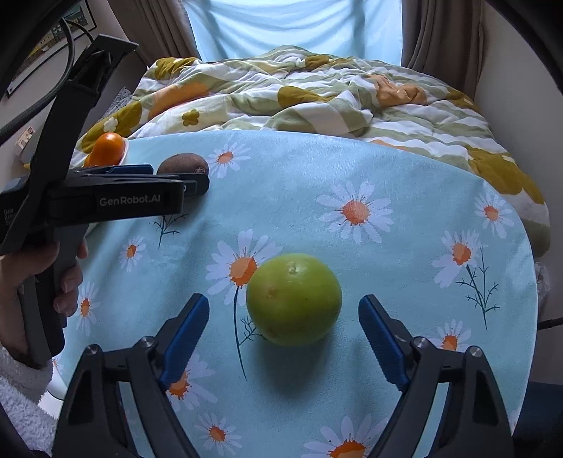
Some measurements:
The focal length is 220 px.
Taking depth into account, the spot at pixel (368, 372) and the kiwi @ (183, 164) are 8.7 in apart.
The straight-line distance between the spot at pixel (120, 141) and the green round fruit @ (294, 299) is 11.4 in.
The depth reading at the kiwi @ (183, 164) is 6.9 in.
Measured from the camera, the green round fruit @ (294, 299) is 3.7 in away.
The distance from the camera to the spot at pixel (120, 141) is 7.9 in.
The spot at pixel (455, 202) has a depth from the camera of 6.0 in.
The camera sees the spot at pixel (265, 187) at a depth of 7.4 in.
